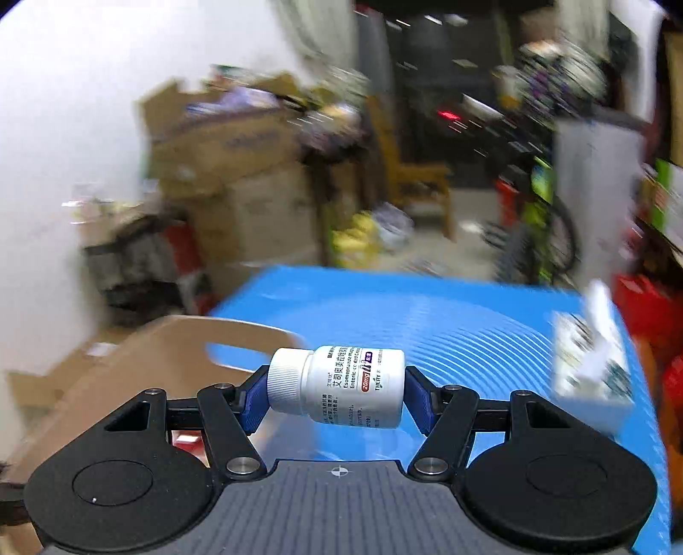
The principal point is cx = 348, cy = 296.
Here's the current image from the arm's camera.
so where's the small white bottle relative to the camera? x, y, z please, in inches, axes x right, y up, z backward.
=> (0.1, -1.2, -4.6)
